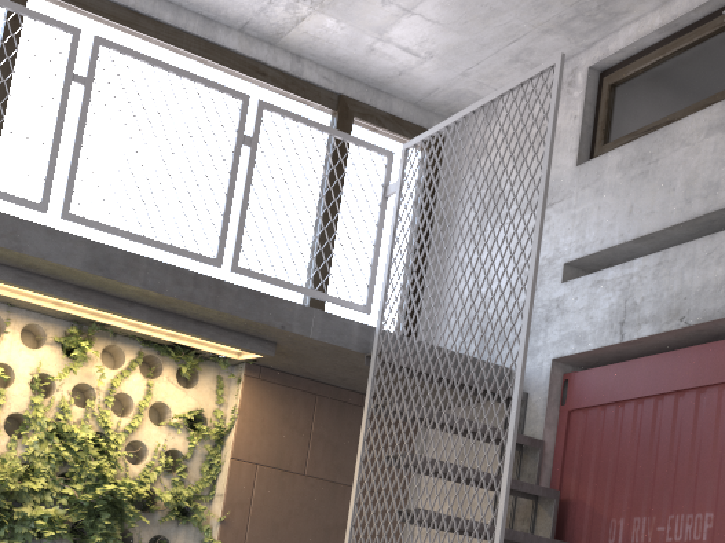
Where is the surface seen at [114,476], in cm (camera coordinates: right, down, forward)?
(-140, 114, 671)

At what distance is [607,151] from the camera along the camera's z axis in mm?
6984

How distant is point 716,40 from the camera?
651cm

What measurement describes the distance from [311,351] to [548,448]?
1.41m

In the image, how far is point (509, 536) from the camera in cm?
587

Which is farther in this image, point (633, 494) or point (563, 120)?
point (563, 120)

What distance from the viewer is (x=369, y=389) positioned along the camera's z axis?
20.8 ft

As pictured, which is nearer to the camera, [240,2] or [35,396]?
[35,396]

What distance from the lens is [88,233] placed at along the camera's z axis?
23.0 ft

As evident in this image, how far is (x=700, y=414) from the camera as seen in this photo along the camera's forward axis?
576 cm

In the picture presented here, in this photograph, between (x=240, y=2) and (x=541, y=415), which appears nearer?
(x=541, y=415)

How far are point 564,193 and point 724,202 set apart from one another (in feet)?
4.35

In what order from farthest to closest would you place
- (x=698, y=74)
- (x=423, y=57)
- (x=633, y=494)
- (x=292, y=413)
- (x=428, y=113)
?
(x=428, y=113)
(x=423, y=57)
(x=292, y=413)
(x=698, y=74)
(x=633, y=494)

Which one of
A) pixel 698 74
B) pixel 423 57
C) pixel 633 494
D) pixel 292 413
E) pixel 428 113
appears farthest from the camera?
pixel 428 113

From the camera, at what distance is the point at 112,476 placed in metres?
6.61

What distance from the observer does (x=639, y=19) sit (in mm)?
6986

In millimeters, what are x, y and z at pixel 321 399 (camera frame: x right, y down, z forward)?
(-249, 767, 7271)

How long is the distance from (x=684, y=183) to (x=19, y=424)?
12.1ft

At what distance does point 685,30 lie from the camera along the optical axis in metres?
6.73

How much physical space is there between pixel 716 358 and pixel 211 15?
12.2ft

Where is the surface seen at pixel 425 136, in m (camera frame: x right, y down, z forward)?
(0.33, -0.69, 6.59)

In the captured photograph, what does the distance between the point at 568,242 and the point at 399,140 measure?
1.73 metres

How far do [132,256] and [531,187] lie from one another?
2.59m
